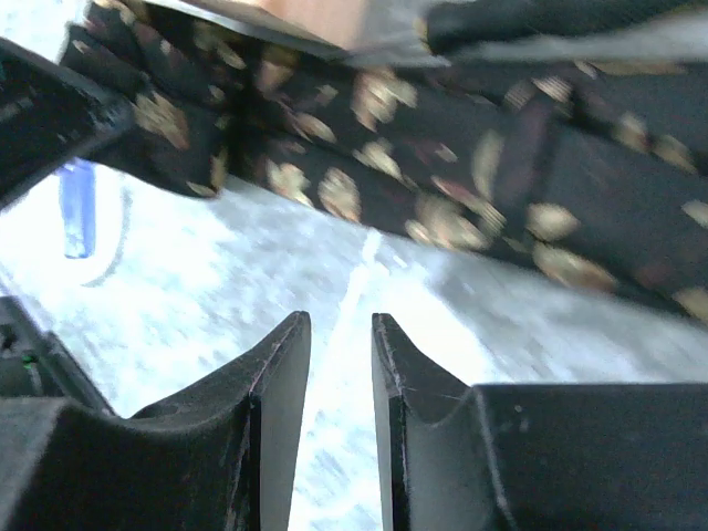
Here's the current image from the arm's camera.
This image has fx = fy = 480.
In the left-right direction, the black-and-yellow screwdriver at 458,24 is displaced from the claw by 3.6 centimetres right.
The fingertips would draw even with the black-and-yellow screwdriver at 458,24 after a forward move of 6.8 centimetres.
